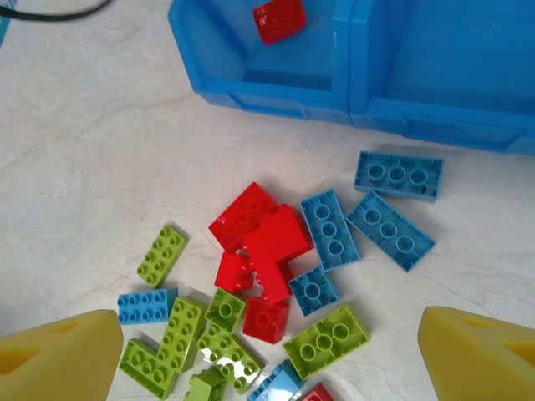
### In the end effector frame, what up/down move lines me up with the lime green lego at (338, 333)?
13.7 centimeters down.

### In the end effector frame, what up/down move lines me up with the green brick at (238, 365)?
19.0 centimeters down.

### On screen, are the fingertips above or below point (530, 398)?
Above.

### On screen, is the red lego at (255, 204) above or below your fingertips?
Above.

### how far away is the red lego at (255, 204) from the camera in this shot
30.5 centimeters.

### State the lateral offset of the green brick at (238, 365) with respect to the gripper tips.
2.5 centimeters left.

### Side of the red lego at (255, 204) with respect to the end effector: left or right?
Left.

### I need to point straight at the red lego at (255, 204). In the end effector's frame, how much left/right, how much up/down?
1.0 centimeters left, 6.5 centimeters down.

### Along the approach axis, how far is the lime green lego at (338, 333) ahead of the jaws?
11.9 centimeters.

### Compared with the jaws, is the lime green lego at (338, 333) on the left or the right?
Right.

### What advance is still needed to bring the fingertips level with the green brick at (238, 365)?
13.1 centimeters.

